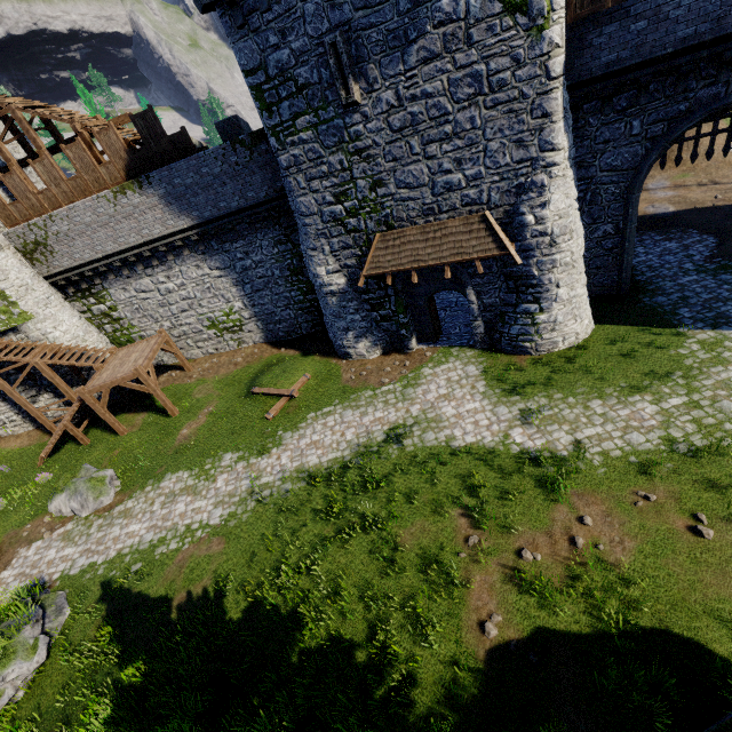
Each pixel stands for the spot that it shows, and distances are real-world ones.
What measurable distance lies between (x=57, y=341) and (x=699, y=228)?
34.2 metres

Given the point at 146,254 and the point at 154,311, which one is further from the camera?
the point at 154,311

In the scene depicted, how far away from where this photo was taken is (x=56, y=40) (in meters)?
74.2

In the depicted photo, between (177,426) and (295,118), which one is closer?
(295,118)

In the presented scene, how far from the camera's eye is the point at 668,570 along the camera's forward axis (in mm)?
8148

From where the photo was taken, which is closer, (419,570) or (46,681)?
(419,570)

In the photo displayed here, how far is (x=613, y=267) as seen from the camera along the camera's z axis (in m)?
15.7

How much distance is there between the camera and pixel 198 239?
60.6ft

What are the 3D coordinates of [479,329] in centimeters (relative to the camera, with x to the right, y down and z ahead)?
(493, -156, 1584)

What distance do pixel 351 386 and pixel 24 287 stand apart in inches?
695

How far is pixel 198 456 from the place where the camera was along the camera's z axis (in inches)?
640

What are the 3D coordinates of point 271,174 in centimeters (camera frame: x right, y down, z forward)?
(-417, -847, 1619)

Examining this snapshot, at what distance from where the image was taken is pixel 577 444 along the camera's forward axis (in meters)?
11.2

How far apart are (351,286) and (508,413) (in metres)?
8.69

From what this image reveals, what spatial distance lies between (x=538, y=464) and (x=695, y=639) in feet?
15.6

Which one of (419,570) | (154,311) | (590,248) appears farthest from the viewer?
(154,311)

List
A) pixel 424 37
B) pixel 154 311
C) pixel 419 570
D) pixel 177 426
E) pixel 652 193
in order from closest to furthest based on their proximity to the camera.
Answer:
pixel 419 570
pixel 424 37
pixel 177 426
pixel 154 311
pixel 652 193

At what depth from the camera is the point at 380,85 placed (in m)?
11.6

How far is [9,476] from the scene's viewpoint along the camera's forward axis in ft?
64.7

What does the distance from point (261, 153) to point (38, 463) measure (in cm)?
1990

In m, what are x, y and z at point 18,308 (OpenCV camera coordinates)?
(-17.83, -2.97, 18.80)

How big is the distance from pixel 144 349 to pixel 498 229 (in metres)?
18.3

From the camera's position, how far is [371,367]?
17.7m
